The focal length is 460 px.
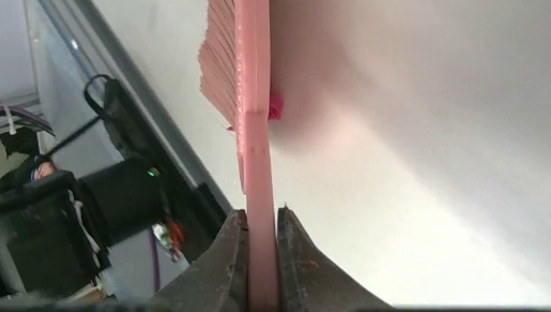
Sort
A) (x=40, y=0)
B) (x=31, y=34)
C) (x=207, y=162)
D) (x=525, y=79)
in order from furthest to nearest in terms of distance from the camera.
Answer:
(x=31, y=34)
(x=40, y=0)
(x=207, y=162)
(x=525, y=79)

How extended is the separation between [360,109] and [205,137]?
14.1 cm

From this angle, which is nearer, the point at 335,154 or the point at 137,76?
the point at 335,154

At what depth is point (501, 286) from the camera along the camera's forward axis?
0.572 ft

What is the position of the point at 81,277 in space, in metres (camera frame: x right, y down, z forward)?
(-0.140, 0.088, 0.330)

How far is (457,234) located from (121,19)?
28.6 centimetres

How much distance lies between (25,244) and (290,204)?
18.9 cm

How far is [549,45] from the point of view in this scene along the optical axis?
0.13 metres

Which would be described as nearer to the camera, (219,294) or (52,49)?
(219,294)

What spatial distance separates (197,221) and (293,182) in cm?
13.3

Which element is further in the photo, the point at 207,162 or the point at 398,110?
the point at 207,162

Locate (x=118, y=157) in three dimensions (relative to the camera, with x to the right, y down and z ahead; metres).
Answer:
(-0.155, 0.001, 0.452)

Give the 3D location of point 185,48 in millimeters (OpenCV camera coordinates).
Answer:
(-57, -68, 292)

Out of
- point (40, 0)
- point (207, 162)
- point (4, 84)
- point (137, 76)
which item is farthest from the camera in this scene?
point (4, 84)

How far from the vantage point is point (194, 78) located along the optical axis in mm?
296

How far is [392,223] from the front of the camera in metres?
0.21

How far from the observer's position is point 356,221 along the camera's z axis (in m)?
0.22

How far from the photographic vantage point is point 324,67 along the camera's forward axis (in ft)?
0.67

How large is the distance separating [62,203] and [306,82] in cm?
21.4

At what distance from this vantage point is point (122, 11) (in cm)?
34.4

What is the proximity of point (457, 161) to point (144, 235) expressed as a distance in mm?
408

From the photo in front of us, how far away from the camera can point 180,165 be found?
1.175 feet

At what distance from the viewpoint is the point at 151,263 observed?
20.69 inches
